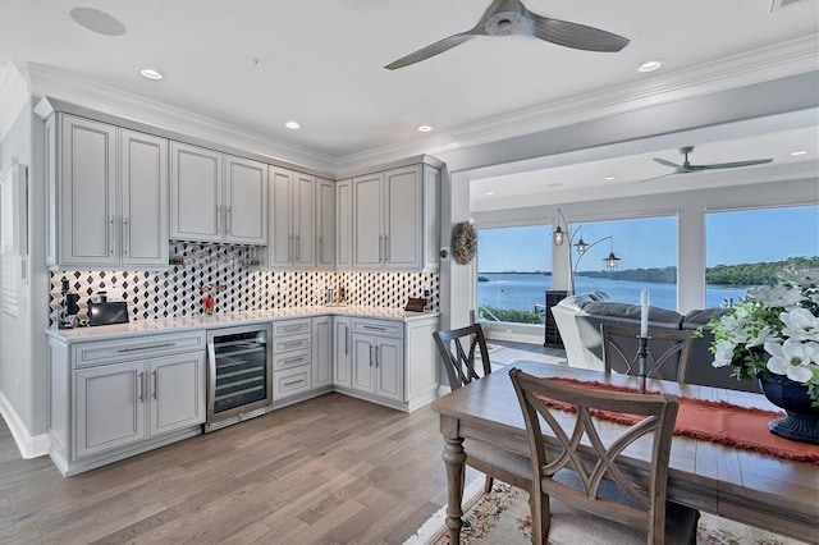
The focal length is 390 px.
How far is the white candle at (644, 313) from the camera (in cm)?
181.2
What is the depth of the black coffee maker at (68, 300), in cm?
300.6
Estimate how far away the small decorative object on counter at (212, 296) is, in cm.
395.9
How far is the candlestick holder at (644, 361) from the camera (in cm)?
186.2
